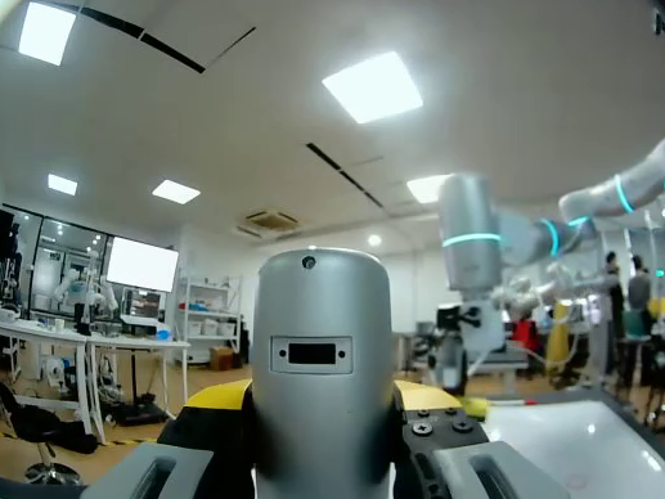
* **the spot at pixel (239, 130) range from camera (metres):** 2.3
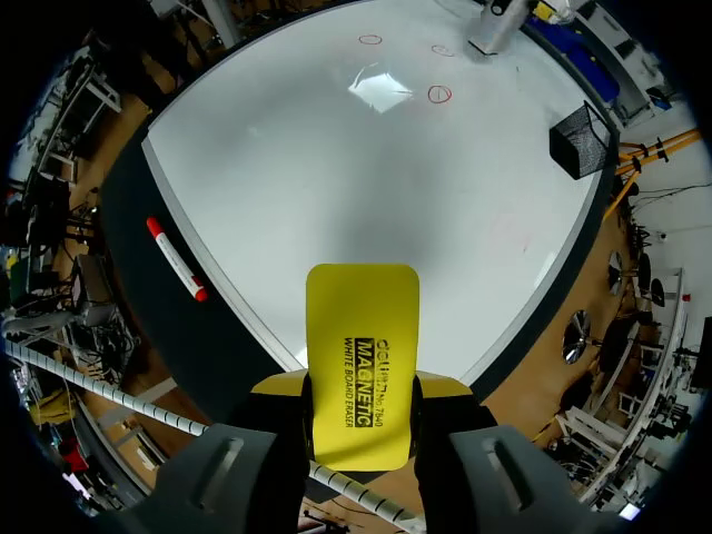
* **the flat yellow eraser located at (364, 345) range from camera (metres):** 0.1
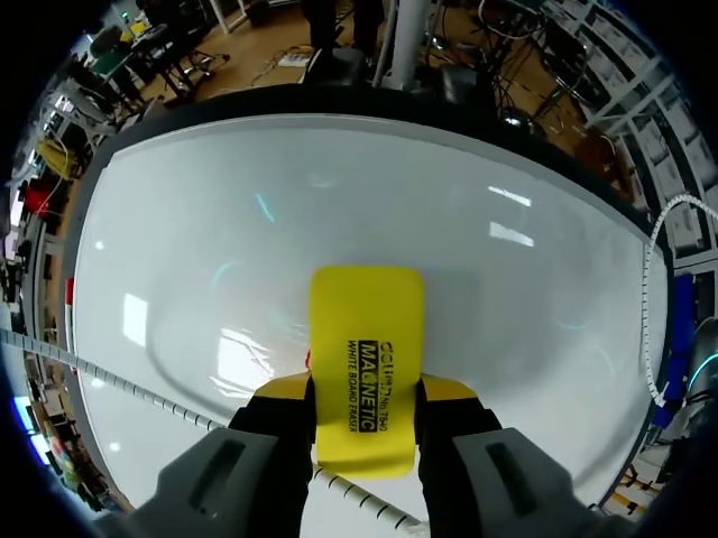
* **the eraser located at (368, 355) range from camera (metres):** 0.1
